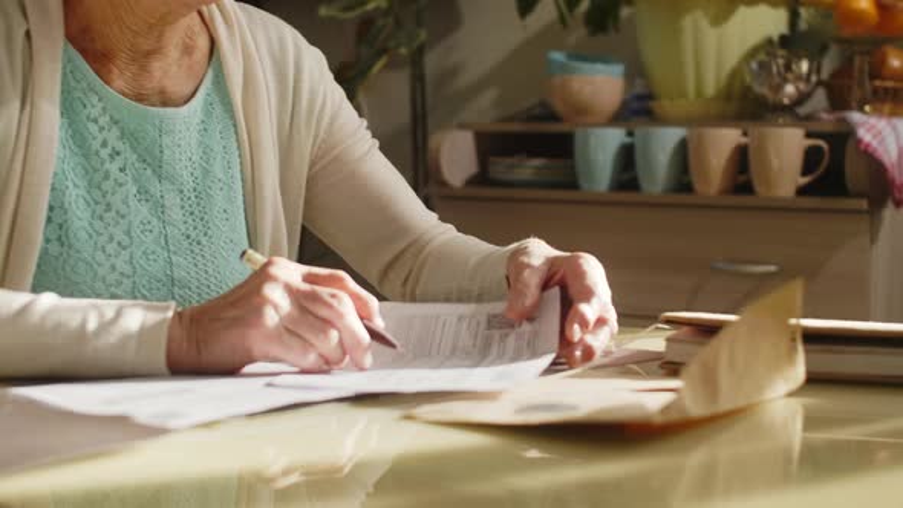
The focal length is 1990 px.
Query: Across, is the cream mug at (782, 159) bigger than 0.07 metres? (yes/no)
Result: yes
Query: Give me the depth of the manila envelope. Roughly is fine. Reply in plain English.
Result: Depth: 1.3 metres.
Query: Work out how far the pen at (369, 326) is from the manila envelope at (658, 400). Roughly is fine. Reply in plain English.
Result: I'd say 0.3 metres.
